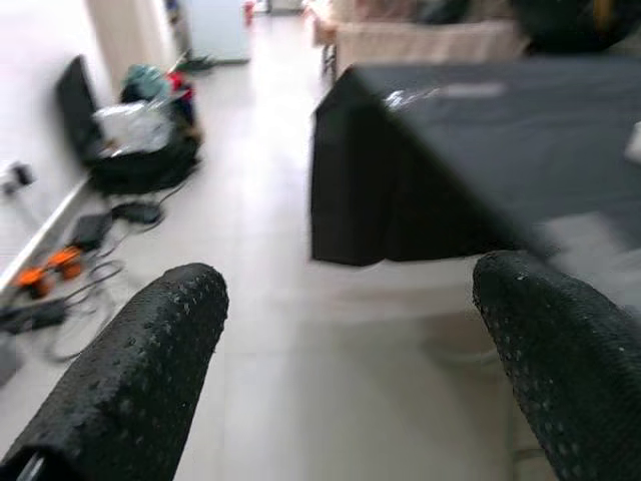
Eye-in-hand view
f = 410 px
Question: The surface at <135, 351> from the surface at <623, 281>, distance in centimeters? Tell me briefly.
Answer: roughly 30.4 cm

Question: If I'm looking through this camera, how far away is the surface at <135, 351> in centimeters? Tell me briefly.
Answer: Looks like 6.4 cm.

Question: The surface at <426, 109> vs the surface at <542, 232>: is the first one nearer the camera? Return a boolean.
Answer: false

